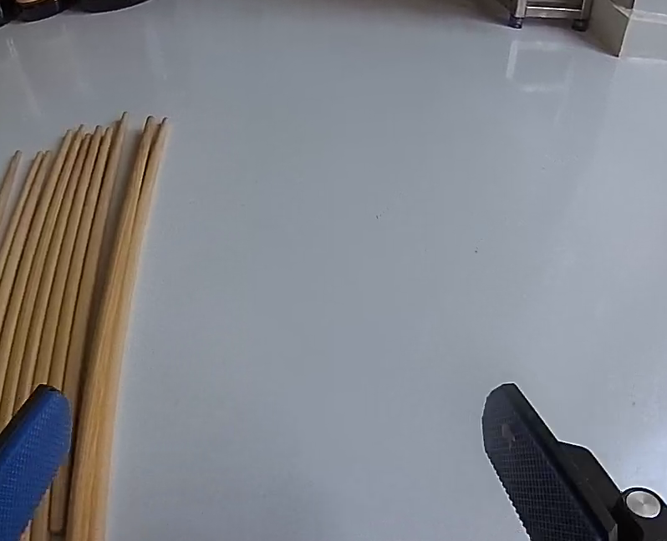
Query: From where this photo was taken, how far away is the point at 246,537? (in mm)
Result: 149
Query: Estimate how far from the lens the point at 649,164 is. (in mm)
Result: 276
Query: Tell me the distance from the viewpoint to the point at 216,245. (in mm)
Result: 228
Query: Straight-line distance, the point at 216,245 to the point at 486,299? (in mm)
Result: 121
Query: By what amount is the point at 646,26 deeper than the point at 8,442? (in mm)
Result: 269
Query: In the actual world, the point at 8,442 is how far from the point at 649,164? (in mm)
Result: 342
